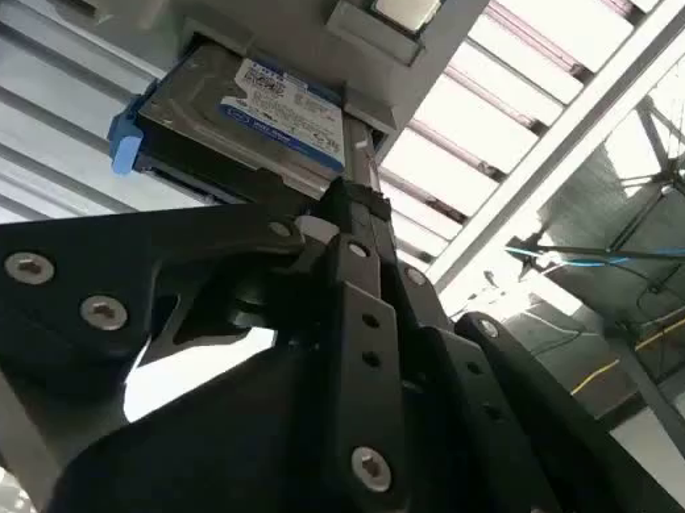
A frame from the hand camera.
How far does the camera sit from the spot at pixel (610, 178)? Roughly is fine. Approximately 1284 millimetres.
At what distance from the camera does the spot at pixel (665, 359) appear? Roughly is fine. Approximately 1564 millimetres.
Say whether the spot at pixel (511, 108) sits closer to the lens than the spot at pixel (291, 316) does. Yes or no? No.
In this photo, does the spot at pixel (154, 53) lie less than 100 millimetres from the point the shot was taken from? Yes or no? No.
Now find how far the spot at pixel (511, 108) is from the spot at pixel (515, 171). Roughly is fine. Approximately 45 millimetres.
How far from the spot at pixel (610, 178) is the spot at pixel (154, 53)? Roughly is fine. Approximately 1243 millimetres.
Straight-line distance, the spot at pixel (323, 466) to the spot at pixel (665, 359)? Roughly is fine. Approximately 1795 millimetres.
